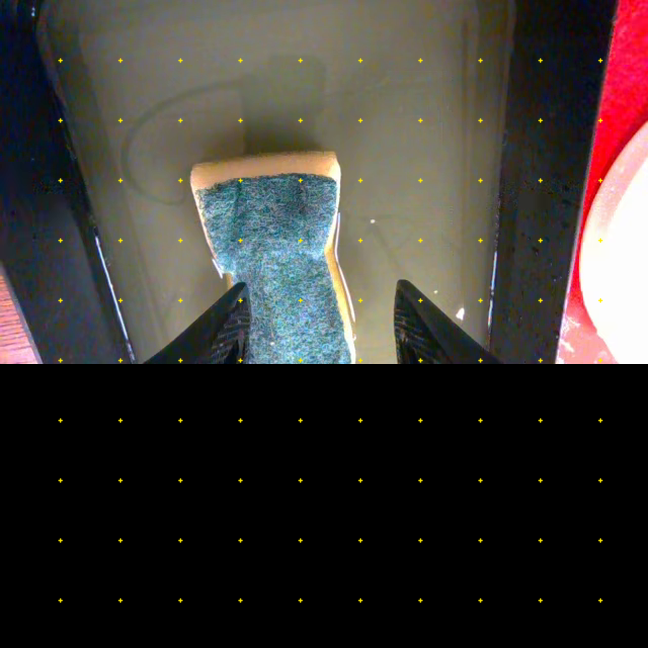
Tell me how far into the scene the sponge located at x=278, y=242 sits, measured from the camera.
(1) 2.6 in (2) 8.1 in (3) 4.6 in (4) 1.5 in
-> (3) 4.6 in
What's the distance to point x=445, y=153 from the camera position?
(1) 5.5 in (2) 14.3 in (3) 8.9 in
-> (1) 5.5 in
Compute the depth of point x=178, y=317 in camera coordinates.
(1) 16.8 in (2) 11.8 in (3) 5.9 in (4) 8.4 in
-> (3) 5.9 in
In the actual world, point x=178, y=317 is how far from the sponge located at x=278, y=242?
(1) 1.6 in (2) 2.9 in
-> (2) 2.9 in
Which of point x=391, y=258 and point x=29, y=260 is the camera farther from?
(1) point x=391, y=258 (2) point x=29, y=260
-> (1) point x=391, y=258
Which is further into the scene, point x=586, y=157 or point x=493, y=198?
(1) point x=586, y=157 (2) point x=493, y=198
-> (2) point x=493, y=198
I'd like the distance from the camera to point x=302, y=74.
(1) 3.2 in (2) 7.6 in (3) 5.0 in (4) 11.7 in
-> (3) 5.0 in
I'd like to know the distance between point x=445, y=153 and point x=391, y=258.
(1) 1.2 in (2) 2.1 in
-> (2) 2.1 in
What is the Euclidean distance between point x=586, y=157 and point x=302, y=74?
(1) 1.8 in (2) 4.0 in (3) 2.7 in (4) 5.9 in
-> (2) 4.0 in
